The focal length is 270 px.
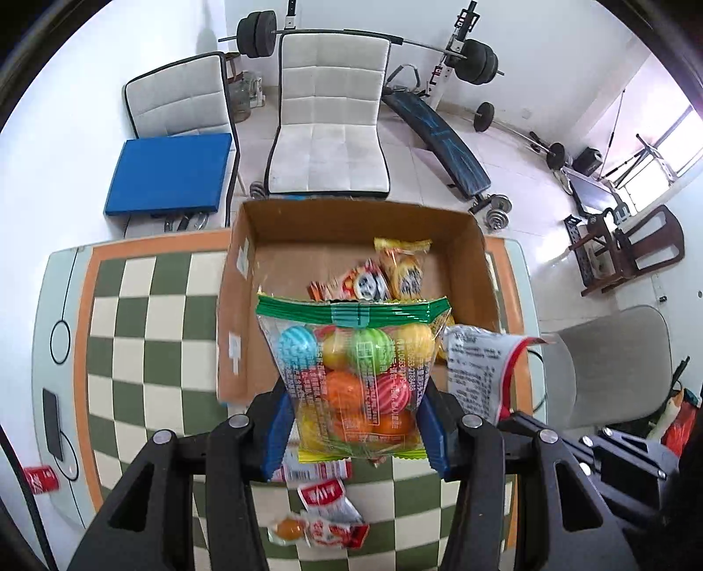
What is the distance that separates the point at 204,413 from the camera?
31.6 centimetres

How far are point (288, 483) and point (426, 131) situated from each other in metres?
1.688

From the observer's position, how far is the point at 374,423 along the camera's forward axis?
0.093 m

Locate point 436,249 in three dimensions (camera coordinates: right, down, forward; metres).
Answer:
(0.132, -0.068, 0.428)

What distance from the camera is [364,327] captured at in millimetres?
91

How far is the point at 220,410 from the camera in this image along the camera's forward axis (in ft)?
1.058

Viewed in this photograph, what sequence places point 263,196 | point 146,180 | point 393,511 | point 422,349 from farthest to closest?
point 263,196 > point 146,180 > point 393,511 > point 422,349

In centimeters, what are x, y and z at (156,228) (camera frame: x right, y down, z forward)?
(-64.2, -20.3, 67.6)

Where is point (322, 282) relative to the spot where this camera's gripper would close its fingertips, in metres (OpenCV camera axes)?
(-0.049, -0.047, 0.263)

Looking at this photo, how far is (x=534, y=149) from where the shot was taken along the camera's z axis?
5.988ft

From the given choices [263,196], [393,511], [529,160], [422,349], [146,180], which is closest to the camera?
[422,349]

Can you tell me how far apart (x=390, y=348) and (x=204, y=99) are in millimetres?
919

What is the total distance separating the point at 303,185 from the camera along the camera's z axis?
2.701ft

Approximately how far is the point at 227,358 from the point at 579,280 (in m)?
2.028

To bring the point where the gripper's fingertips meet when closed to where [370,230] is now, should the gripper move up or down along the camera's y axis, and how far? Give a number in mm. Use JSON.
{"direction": "up", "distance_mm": 123}

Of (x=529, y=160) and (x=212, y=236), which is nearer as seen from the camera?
(x=212, y=236)

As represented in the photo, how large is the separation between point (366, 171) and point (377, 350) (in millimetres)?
901

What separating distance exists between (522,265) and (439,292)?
0.207 m

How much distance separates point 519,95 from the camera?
1.431m

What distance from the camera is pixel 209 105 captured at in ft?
1.980

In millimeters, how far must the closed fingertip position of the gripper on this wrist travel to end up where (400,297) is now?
242

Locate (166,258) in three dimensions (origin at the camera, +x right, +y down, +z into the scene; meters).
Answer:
(-0.321, -0.055, 0.375)

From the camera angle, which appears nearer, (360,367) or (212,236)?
(360,367)

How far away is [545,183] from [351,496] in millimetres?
2375

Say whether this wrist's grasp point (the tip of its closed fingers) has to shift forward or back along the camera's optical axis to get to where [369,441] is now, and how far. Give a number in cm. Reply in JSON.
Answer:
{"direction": "back", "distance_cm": 3.5}

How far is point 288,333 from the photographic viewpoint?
0.090 m

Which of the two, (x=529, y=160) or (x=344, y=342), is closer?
(x=344, y=342)
